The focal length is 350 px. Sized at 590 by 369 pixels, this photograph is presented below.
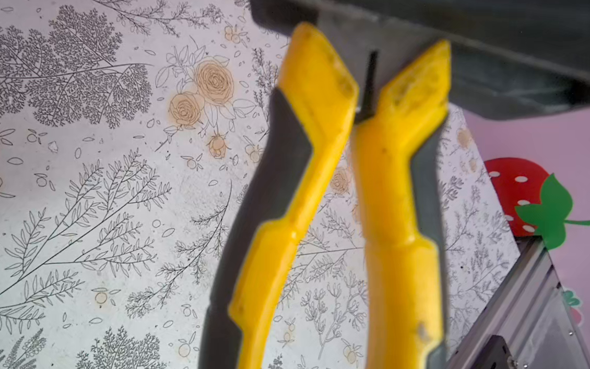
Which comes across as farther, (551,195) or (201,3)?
(551,195)

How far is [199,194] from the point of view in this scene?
0.261 m

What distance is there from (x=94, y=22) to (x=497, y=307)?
0.549 meters

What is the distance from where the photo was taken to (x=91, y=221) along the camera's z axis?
20.9cm

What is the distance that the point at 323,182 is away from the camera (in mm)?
64

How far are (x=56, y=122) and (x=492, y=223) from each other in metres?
0.534

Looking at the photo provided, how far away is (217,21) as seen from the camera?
29.9 centimetres

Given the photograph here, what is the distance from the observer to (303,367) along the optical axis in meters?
0.296

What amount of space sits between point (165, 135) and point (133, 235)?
0.246 feet

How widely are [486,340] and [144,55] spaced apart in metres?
0.495

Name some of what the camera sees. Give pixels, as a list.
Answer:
- yellow-and-black pliers (391, 250)

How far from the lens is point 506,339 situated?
19.90 inches

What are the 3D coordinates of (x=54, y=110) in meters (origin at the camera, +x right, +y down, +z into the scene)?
(-0.157, -0.046, 0.205)

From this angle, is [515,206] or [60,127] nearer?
[60,127]

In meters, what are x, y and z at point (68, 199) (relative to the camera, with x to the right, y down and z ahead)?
(-0.146, 0.009, 0.202)

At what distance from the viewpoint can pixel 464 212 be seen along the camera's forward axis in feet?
1.614

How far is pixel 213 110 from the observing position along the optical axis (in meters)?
0.282
